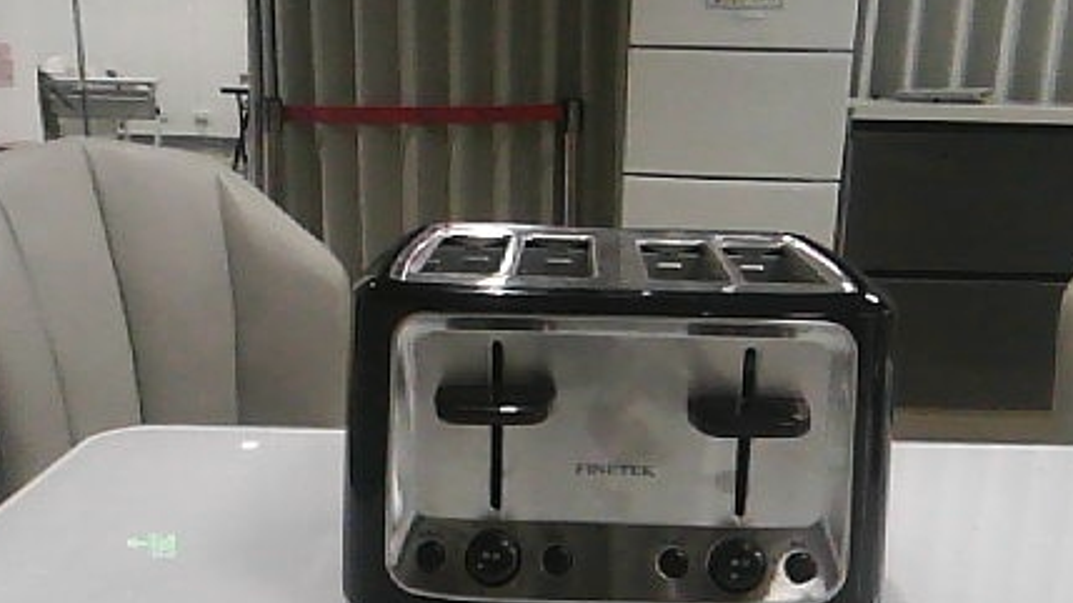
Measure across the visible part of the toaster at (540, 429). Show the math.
True size ≈ 25.1 cm
Edges: (347, 422), (887, 442)
Apparent size = √((887 - 347)² + (442 - 422)²) = 540 px
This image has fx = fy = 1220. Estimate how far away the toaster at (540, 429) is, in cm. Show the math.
Depth = focal length · true size / apparent size = 1220 · 25.1 / 540 = 56.7 cm
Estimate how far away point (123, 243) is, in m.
1.587
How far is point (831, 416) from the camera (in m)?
0.563
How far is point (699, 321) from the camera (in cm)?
54.8
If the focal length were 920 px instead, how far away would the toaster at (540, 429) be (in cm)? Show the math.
Depth = focal length · true size / apparent size = 920 · 25.1 / 540 = 42.8 cm
